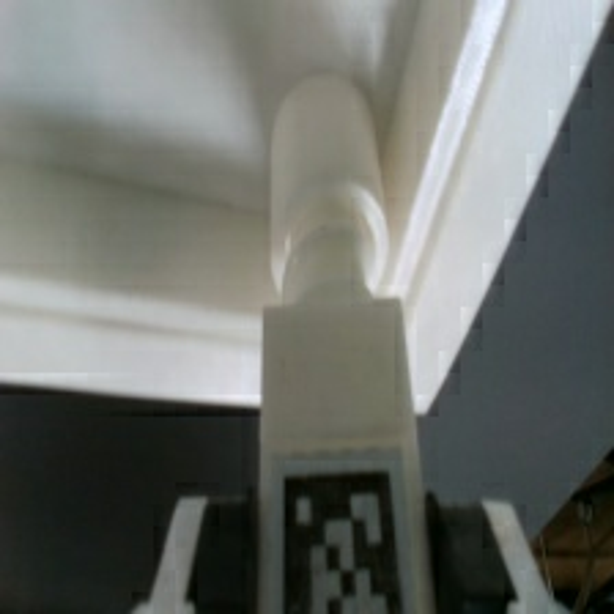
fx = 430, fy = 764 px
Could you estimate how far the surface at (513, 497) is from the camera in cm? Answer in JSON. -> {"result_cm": 27}
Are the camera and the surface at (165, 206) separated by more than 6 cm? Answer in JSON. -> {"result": true}
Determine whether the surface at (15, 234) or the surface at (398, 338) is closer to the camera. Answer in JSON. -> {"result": "surface at (398, 338)"}
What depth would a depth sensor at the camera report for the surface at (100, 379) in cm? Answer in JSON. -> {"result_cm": 13}
